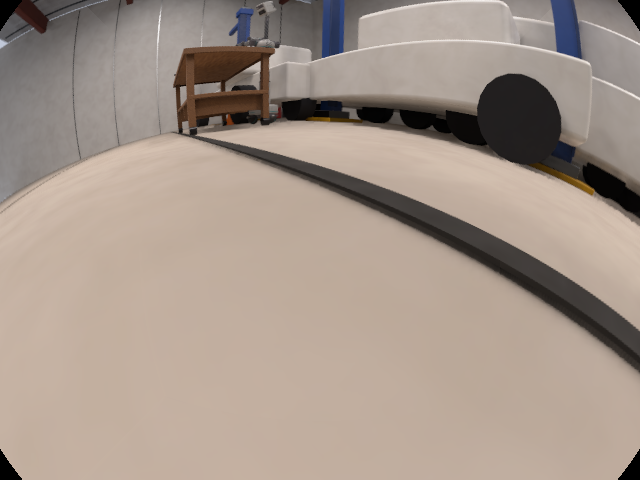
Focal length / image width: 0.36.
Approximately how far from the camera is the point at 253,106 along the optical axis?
204.0 cm

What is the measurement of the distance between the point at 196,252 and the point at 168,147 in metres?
1.289

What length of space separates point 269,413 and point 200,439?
35 millimetres

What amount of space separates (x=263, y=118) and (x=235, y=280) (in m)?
2.367

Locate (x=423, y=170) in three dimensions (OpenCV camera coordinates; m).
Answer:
(0.246, -0.165, 0.492)

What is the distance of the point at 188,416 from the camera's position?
72mm

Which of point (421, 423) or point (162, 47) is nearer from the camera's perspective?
point (421, 423)

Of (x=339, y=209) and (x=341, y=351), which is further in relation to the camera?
(x=339, y=209)

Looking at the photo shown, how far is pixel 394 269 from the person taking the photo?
173 mm

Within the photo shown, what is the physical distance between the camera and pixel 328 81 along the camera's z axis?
8.619 feet

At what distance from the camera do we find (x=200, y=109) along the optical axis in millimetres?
1735

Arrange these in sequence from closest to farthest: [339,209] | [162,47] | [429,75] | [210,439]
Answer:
[210,439] < [339,209] < [429,75] < [162,47]

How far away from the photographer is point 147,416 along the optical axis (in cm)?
6.5

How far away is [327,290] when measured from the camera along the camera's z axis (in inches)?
6.02

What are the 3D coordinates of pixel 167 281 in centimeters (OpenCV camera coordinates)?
(-11.9, 3.2, 15.1)

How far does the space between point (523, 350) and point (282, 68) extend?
3.700 metres

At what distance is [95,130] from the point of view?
4380 millimetres

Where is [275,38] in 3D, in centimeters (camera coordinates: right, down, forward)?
(-178.6, -808.7, 663.1)

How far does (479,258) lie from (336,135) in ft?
3.553

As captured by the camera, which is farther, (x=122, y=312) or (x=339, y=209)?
(x=339, y=209)

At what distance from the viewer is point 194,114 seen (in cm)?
165.8

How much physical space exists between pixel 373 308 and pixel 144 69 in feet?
30.489

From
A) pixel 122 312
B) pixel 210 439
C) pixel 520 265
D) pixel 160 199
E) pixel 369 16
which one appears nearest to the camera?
pixel 210 439
